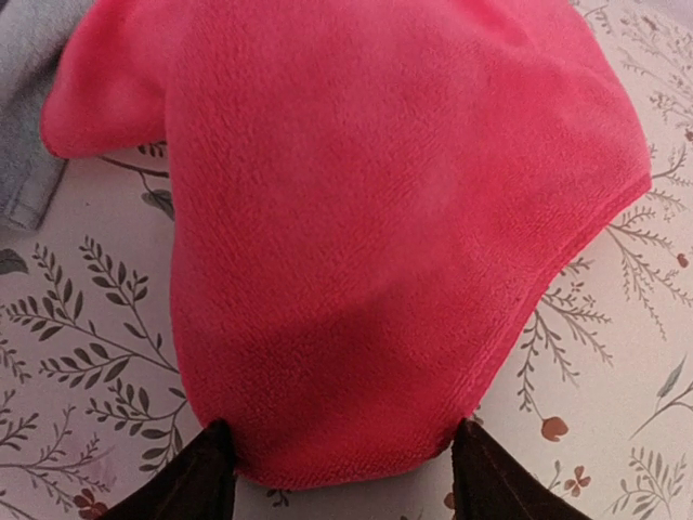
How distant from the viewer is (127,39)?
0.100 m

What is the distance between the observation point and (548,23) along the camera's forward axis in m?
0.129

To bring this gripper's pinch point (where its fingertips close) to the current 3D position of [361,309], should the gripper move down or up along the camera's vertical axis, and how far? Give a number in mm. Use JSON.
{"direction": "up", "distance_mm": 38}

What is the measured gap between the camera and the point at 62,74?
9.9cm

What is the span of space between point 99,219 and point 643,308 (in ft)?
0.716

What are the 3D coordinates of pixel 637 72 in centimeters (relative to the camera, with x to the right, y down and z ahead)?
(18.6, -11.6, 16.3)

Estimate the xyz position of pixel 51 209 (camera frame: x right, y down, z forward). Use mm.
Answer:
(-115, -18, 114)

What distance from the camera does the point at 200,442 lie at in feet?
0.254

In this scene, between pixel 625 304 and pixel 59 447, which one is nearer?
pixel 59 447

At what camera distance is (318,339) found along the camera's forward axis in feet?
0.289

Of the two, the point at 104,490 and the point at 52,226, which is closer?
the point at 104,490

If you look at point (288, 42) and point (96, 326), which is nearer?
point (288, 42)

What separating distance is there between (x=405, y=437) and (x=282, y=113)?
0.089 metres

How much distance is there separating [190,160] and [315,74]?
3.6 centimetres

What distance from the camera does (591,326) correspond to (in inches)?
4.55

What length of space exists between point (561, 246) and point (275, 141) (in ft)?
0.305

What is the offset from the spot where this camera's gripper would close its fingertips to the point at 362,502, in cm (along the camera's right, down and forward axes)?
(0.5, 2.4, 0.2)

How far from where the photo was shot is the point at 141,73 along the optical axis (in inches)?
4.07

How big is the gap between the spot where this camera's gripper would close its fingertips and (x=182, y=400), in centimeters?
5.1

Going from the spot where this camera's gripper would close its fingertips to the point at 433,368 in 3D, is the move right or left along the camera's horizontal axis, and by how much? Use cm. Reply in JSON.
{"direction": "right", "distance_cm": 2.4}

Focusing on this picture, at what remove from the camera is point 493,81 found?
10.8 centimetres

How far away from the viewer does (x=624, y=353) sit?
113mm

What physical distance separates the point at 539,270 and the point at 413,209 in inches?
1.92

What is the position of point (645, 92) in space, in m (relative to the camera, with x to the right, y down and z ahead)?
(0.184, -0.099, 0.158)

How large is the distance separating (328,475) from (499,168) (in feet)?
0.338
